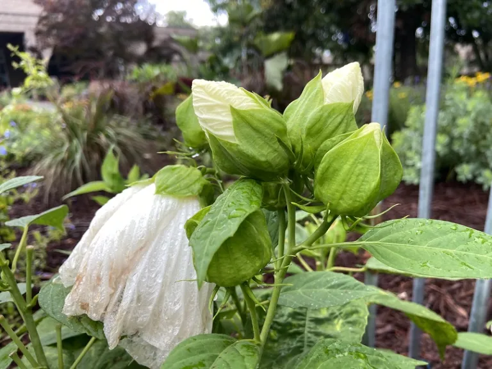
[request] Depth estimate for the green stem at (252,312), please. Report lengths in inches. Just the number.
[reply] 15
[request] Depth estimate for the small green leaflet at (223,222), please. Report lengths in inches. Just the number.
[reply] 12
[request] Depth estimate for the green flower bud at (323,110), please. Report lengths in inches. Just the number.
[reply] 14
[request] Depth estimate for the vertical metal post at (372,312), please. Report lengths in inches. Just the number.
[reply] 27
